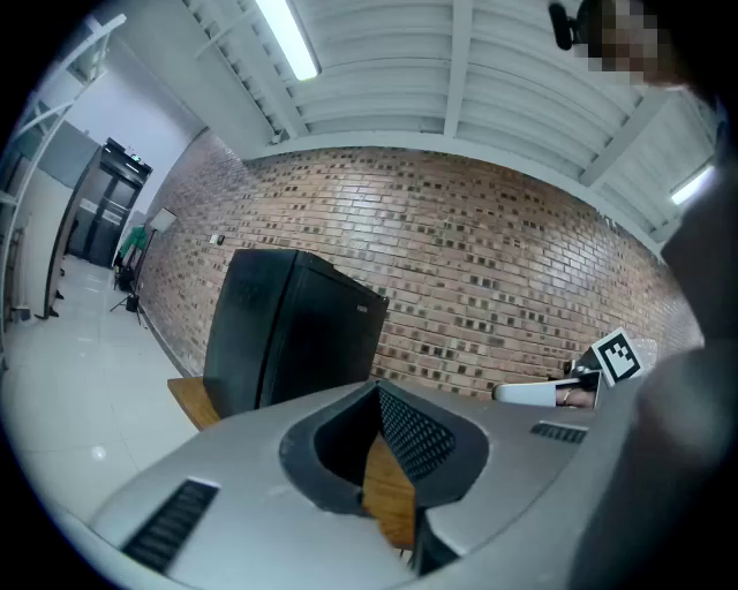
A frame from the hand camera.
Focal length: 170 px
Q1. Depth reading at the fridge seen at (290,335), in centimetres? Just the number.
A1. 28.7

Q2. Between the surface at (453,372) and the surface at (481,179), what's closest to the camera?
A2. surface at (453,372)

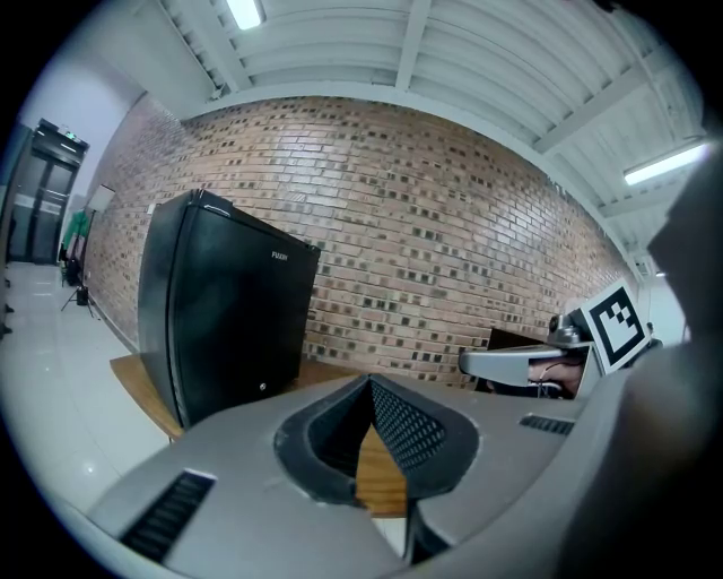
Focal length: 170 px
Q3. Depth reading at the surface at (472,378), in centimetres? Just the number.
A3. 90.7

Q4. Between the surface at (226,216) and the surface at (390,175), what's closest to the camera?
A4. surface at (226,216)

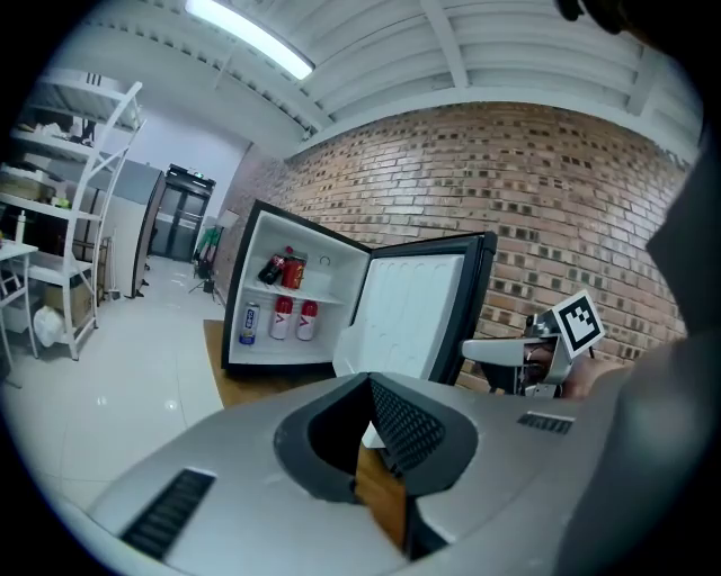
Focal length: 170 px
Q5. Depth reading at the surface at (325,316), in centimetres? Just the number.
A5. 70.1

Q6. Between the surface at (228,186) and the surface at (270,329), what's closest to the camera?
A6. surface at (270,329)

